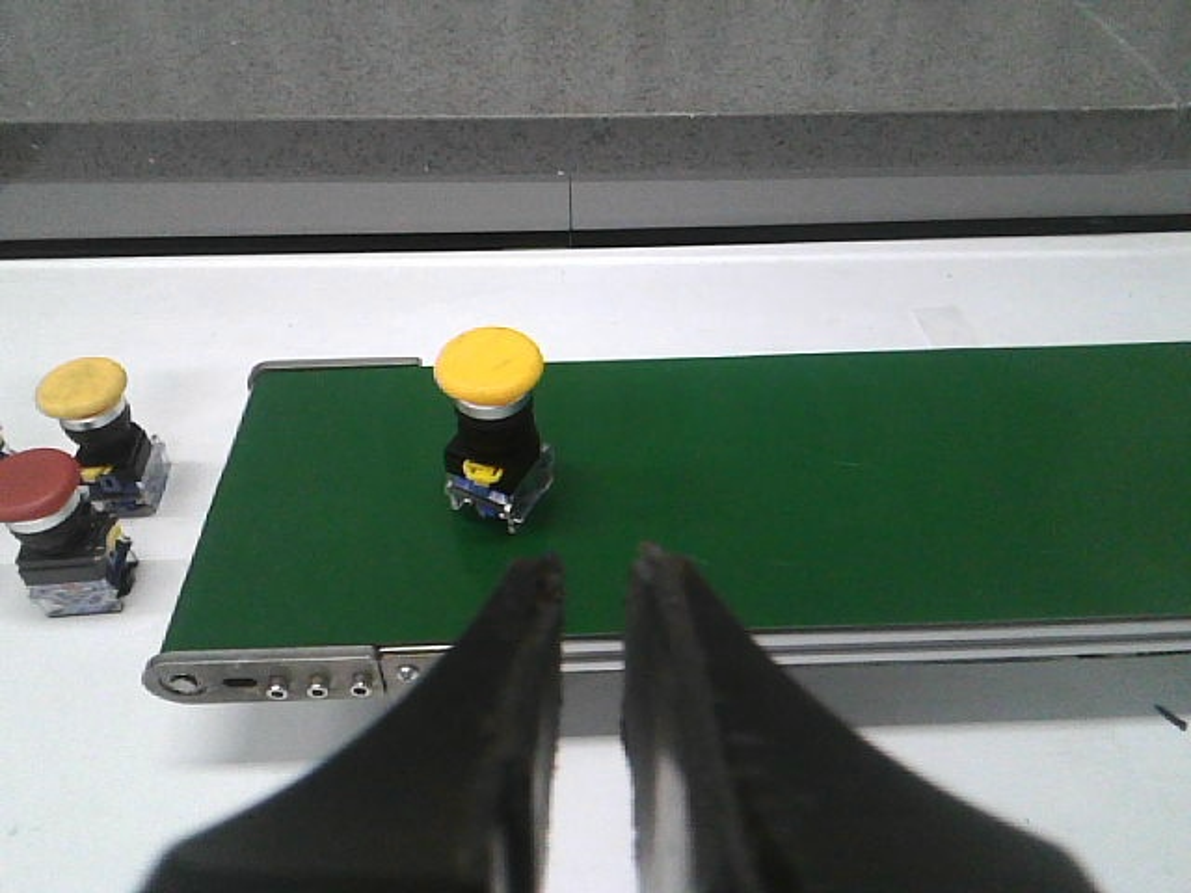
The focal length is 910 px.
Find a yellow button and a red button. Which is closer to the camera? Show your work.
Yellow button: at (490, 367), depth ~ 31.7 cm
Red button: at (40, 479), depth ~ 36.8 cm
Compare the depths: 31.7 < 36.8
Closer to the camera: yellow button
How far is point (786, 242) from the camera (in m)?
0.625
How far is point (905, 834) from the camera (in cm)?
6.1
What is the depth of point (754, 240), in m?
0.629
